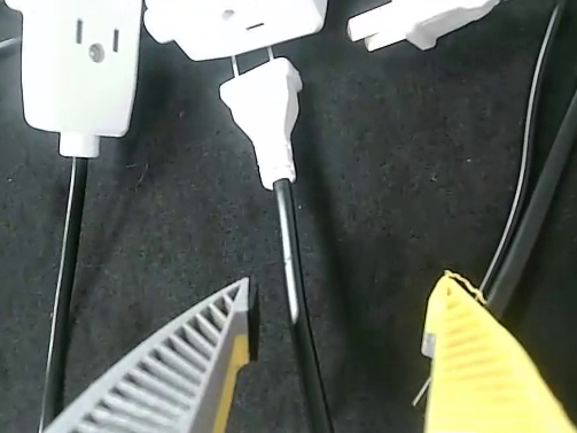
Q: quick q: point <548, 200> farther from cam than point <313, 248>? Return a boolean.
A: false
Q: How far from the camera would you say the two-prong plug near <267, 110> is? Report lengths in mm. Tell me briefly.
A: Around 157 mm.
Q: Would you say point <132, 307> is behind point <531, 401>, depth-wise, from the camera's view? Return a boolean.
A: true
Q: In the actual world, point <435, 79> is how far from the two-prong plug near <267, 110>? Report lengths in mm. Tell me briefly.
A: Just about 50 mm.
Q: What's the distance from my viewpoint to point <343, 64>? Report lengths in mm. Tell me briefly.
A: Around 165 mm.
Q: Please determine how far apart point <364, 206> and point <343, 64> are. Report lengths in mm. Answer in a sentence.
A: It's about 46 mm.
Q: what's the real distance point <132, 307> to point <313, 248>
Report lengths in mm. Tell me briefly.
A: Around 66 mm.
